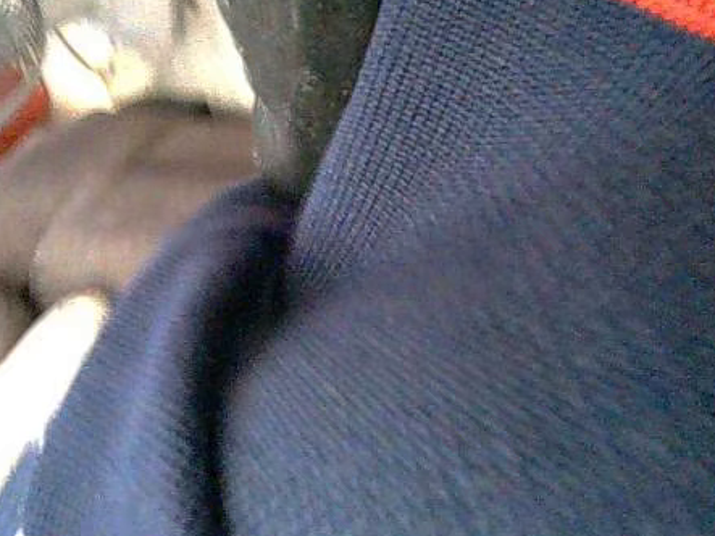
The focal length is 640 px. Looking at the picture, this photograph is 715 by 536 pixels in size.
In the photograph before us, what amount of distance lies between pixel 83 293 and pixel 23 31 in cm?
25.2

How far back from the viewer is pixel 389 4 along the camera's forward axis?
0.055 metres

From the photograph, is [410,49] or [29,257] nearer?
[410,49]

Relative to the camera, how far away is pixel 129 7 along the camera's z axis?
30.38 inches

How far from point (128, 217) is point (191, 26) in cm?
31.9

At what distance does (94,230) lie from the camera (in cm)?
63.8

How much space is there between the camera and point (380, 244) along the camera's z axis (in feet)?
0.203

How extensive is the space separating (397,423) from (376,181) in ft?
0.075

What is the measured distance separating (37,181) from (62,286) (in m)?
0.165

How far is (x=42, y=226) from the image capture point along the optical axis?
0.676m

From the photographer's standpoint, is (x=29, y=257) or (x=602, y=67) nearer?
(x=602, y=67)

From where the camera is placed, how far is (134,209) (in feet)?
2.129

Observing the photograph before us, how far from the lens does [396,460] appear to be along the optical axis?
4.8 cm

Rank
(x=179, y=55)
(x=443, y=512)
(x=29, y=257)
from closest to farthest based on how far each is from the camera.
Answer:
1. (x=443, y=512)
2. (x=29, y=257)
3. (x=179, y=55)

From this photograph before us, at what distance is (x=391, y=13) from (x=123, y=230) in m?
0.618

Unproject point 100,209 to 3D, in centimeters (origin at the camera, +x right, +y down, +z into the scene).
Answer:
(-26.3, -6.1, 65.9)

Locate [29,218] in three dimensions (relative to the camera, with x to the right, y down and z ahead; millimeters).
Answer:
(-352, -54, 689)

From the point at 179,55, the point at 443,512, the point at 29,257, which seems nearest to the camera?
the point at 443,512

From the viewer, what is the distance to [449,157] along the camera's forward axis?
57mm

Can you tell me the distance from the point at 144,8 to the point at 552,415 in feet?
2.748

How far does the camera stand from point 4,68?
568mm

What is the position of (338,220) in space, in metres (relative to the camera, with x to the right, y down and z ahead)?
(-0.002, -0.005, 0.064)

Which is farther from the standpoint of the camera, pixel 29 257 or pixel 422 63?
pixel 29 257
